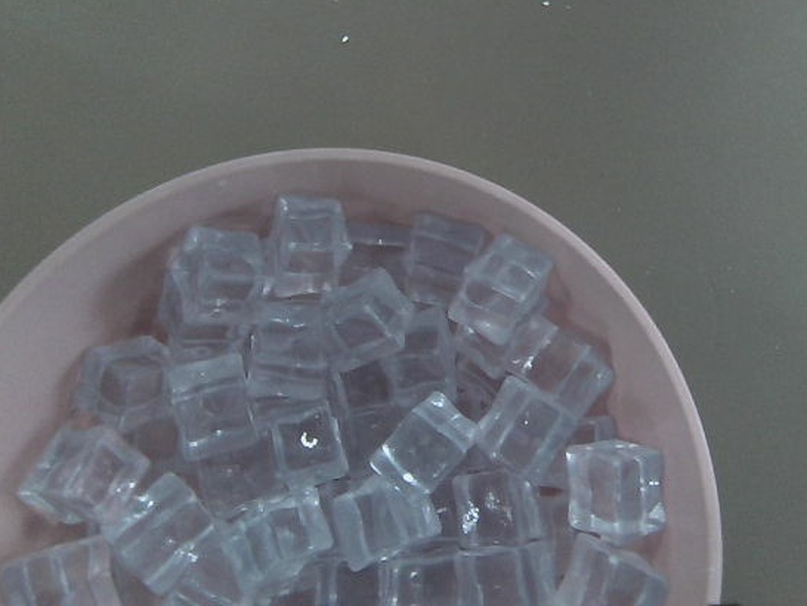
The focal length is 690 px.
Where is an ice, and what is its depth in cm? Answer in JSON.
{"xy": [614, 473], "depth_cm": 19.7}
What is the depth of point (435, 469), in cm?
20.2
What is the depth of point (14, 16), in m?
0.29
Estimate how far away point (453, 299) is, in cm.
21.6
